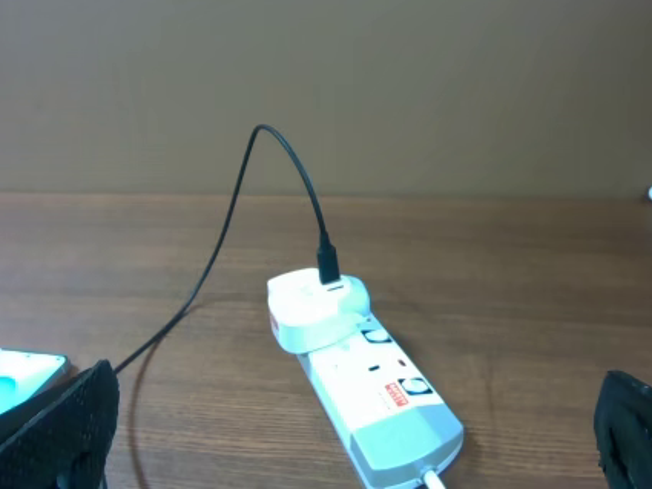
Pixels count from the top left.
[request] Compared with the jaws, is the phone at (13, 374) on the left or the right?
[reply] Left
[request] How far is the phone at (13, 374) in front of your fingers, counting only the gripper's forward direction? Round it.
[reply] 8 in
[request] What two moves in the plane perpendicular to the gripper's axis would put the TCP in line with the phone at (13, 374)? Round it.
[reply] Left by 10 in / down by 7 in
